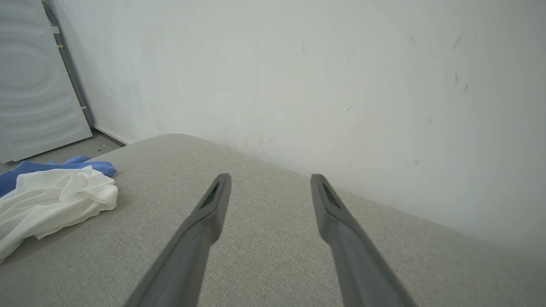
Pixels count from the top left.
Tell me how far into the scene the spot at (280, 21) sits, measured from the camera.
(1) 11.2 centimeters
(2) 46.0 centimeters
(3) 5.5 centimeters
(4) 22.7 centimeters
(2)
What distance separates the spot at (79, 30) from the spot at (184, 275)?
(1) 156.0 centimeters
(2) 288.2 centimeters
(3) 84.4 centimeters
(1)
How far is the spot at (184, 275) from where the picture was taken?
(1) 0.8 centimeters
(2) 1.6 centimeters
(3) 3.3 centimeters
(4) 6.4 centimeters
(4)
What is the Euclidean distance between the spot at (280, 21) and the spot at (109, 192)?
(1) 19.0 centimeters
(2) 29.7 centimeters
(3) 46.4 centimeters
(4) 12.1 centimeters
(3)
